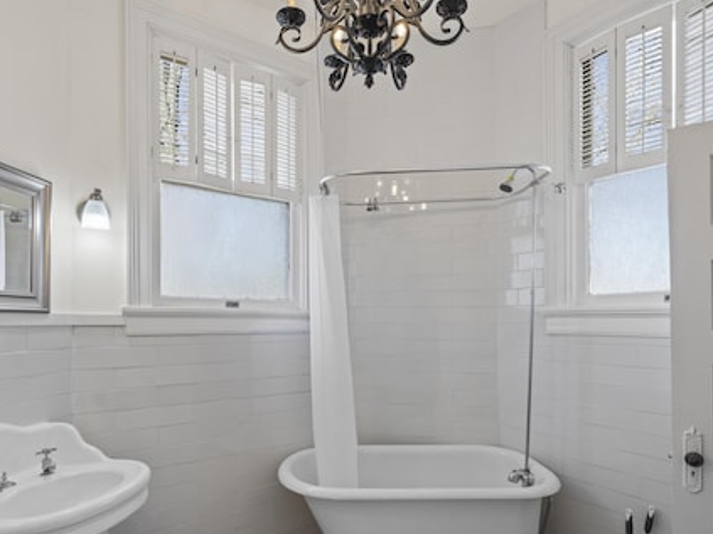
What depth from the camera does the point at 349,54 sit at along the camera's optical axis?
1.47m

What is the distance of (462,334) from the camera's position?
111 inches

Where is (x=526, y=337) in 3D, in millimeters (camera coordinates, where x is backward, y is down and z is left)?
(-2703, 378, -896)

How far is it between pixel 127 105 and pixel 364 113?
4.50ft

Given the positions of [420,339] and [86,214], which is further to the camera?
[420,339]

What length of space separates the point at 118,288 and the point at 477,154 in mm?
2082

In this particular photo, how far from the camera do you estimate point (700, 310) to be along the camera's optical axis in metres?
1.75

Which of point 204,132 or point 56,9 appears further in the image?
point 204,132

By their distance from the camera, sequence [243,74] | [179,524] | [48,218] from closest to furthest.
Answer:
[48,218] → [179,524] → [243,74]

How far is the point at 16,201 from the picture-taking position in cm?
180

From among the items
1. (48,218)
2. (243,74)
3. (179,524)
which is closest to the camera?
(48,218)

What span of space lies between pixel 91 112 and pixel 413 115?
1.76 metres

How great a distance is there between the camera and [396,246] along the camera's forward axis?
281cm

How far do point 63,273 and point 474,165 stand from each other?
211 centimetres

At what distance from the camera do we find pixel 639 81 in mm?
2416

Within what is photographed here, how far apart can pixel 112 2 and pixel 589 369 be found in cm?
283

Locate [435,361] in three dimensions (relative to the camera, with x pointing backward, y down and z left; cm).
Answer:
(-281, 53, -44)

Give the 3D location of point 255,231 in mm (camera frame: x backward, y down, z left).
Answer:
(-2783, -197, 572)

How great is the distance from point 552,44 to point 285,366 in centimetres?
222

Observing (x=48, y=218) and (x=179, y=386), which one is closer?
(x=48, y=218)

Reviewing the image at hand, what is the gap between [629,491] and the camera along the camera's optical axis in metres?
2.29

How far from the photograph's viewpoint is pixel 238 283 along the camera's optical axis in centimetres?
270

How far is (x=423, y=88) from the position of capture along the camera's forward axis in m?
3.04
